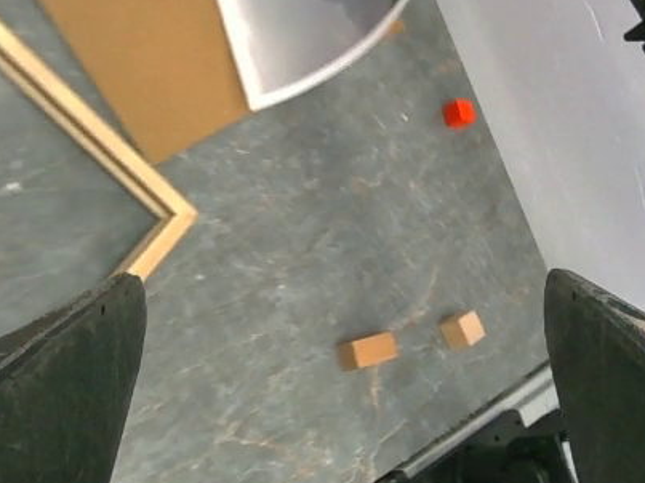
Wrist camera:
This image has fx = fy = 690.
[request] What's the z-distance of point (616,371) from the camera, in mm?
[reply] Looks like 107 mm.
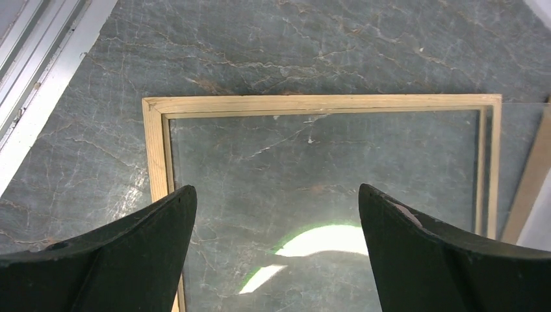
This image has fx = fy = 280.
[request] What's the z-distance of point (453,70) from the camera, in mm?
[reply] Looks like 367 mm.
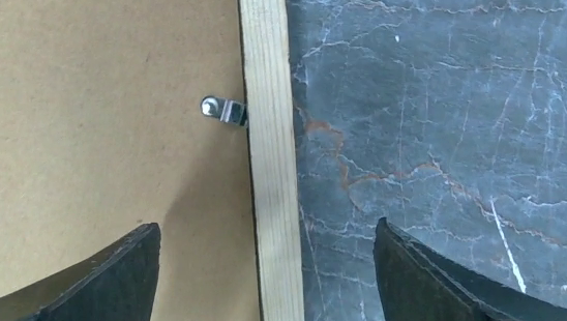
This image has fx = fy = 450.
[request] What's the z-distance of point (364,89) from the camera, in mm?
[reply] Looks like 173 mm.
